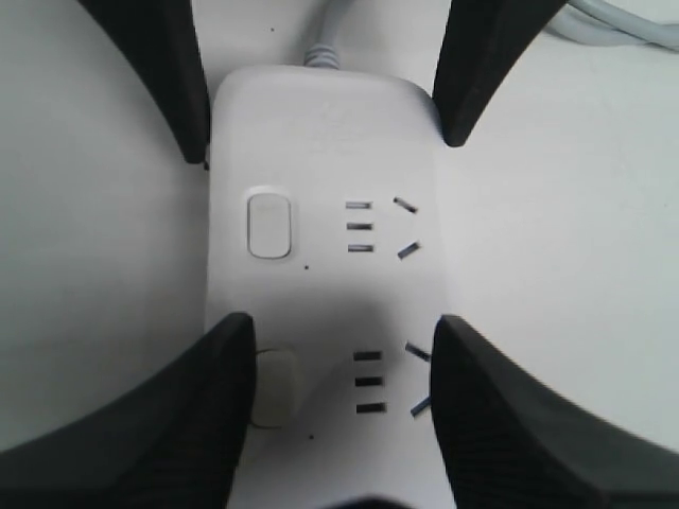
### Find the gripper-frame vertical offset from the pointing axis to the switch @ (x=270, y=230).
It's 25 mm up.

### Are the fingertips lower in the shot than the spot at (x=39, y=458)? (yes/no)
No.

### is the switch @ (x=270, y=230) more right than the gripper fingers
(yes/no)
no

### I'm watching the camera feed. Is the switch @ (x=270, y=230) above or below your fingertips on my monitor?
In the picture, the switch @ (x=270, y=230) is above the fingertips.

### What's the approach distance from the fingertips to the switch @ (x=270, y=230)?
Roughly 33 mm ahead of the tips.

